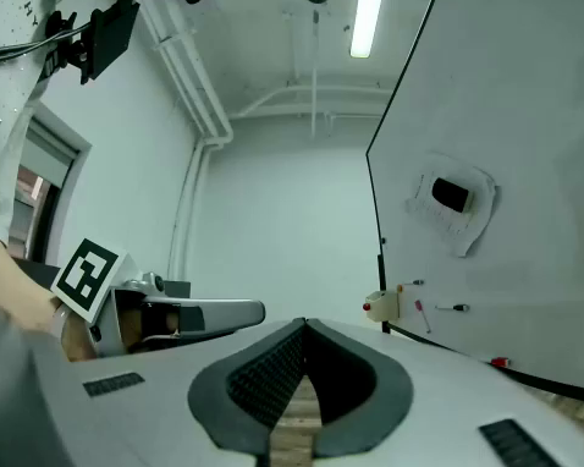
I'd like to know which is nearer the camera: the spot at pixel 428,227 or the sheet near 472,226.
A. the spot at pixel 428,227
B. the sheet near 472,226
B. the sheet near 472,226
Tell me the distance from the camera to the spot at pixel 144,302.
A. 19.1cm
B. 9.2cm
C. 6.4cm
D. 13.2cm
D. 13.2cm
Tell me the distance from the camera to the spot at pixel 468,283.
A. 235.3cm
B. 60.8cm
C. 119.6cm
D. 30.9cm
D. 30.9cm
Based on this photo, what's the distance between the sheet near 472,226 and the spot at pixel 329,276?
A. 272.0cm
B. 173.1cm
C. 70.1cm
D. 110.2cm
B. 173.1cm
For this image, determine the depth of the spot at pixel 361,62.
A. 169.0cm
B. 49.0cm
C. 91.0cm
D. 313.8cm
A. 169.0cm
